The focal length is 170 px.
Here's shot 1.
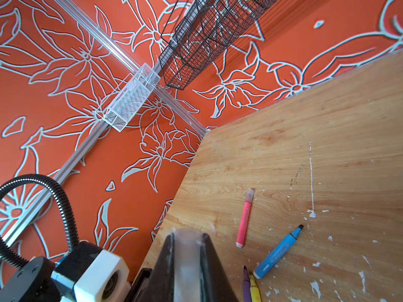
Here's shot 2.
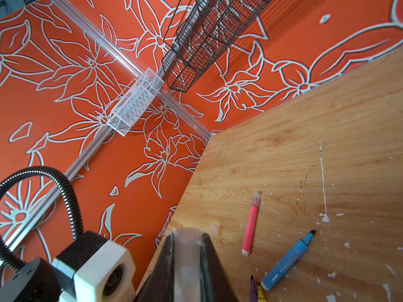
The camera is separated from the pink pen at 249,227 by 0.390 meters.
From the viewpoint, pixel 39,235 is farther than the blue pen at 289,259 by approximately 0.222 meters.
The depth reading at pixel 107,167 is 0.665 meters.
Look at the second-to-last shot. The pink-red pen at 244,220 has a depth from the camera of 0.417 meters.
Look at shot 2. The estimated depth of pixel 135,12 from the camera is 0.583 meters.
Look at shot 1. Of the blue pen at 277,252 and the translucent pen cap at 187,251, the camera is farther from the blue pen.
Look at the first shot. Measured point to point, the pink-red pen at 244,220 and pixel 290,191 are 0.120 meters apart.
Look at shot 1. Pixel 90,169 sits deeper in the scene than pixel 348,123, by 0.251 meters.
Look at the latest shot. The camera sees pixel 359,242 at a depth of 0.256 meters.
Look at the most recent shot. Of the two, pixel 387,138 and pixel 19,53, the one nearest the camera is pixel 387,138.
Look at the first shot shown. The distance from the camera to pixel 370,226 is 0.269 meters.
